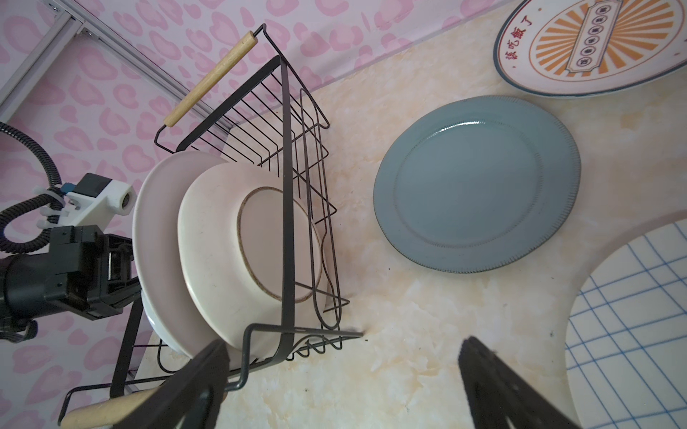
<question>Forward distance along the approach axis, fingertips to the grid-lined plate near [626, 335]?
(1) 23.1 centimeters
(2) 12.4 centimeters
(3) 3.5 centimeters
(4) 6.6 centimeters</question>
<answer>4</answer>
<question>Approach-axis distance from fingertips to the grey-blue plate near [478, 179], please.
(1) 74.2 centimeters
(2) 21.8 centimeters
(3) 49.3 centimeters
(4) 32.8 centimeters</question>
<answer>2</answer>
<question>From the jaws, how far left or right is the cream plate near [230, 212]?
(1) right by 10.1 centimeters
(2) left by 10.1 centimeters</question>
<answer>2</answer>
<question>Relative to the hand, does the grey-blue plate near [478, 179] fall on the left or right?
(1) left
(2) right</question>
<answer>2</answer>
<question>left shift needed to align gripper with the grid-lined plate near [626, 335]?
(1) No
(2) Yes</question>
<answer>1</answer>
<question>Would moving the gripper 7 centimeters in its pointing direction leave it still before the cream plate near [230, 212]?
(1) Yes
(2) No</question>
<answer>1</answer>
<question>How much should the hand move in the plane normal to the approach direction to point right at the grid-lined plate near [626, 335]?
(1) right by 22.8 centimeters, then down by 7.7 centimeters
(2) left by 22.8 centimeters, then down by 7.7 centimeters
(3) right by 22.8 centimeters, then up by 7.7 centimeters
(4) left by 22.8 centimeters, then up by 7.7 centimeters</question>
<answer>1</answer>
